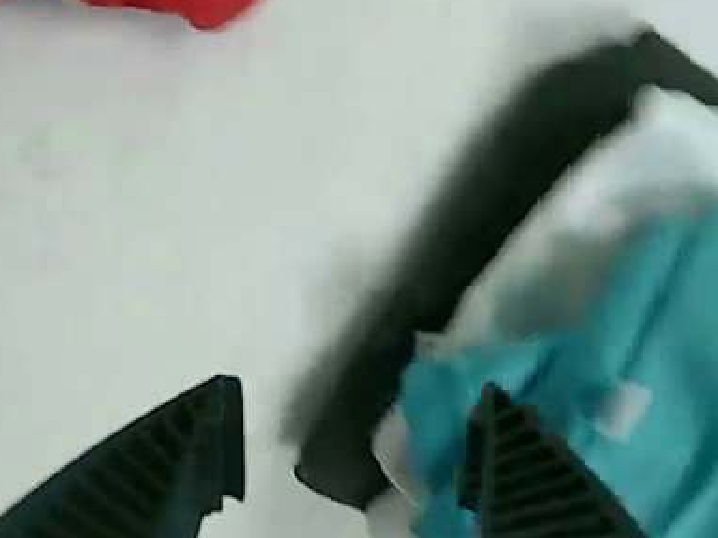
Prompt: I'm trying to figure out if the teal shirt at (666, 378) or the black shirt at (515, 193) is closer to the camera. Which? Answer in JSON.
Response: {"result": "teal shirt"}

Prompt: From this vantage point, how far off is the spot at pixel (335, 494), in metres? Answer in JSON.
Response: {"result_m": 0.26}

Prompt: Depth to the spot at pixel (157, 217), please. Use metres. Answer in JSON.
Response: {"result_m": 0.25}

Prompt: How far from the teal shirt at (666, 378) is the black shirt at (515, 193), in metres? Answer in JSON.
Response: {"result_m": 0.07}

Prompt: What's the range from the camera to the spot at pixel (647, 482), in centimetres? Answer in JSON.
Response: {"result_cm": 22}

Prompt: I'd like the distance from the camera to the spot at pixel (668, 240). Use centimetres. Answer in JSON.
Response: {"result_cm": 22}

